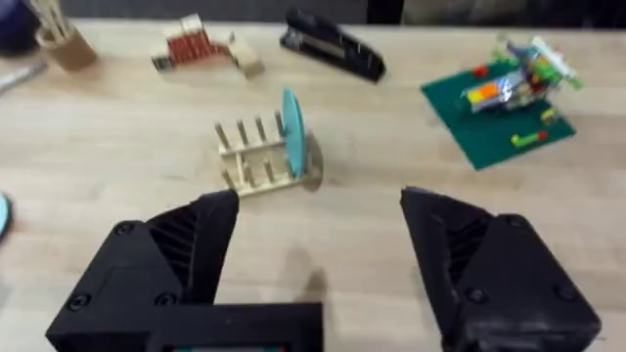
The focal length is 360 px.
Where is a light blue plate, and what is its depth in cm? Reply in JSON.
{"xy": [291, 113], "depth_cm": 41.1}
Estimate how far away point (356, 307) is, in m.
0.405
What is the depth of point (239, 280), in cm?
42.3
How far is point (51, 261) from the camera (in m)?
0.442
